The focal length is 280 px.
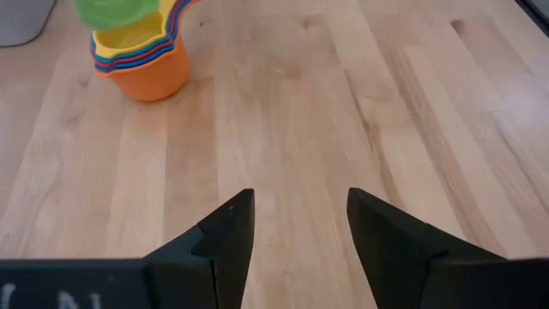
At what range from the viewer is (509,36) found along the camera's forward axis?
12.13 inches

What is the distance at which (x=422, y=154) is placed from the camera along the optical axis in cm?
24.4

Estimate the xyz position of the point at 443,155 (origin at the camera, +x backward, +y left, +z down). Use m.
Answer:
(-0.243, -0.146, -0.001)

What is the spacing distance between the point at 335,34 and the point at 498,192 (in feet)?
0.75

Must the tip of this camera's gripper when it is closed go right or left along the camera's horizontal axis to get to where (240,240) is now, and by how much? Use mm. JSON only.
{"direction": "left", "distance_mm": 21}

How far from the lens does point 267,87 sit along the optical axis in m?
0.29

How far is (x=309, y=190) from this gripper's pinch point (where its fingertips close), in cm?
12.6

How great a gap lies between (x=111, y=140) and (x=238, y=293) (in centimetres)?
24.8

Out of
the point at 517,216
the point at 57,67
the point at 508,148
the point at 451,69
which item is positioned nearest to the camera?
the point at 517,216

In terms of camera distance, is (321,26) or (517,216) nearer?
(517,216)

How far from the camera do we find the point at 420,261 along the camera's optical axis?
6.1 centimetres

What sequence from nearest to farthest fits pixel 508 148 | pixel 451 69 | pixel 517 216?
pixel 517 216 < pixel 508 148 < pixel 451 69

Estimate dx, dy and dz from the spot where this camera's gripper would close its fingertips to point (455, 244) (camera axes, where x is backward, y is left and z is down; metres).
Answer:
(0.047, -0.031, 0.001)

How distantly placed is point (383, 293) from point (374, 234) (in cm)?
1.7

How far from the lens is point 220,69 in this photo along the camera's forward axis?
307 millimetres

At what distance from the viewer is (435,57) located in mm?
299

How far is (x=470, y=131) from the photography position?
25.2 cm

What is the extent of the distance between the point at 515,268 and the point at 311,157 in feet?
0.69

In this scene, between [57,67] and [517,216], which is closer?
[517,216]

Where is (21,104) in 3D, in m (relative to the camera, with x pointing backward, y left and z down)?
(-0.298, 0.277, -0.057)

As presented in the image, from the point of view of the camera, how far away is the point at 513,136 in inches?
9.75

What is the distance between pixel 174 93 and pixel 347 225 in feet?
0.71

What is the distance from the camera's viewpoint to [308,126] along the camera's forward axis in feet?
0.87

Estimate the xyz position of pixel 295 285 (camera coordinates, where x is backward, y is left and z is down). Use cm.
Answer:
(-20.0, -1.3, 9.2)

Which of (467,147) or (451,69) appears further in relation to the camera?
(451,69)

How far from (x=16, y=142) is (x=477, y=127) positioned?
0.45 metres

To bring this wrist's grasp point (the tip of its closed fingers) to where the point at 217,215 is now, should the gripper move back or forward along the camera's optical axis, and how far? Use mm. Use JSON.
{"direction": "back", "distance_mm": 28}
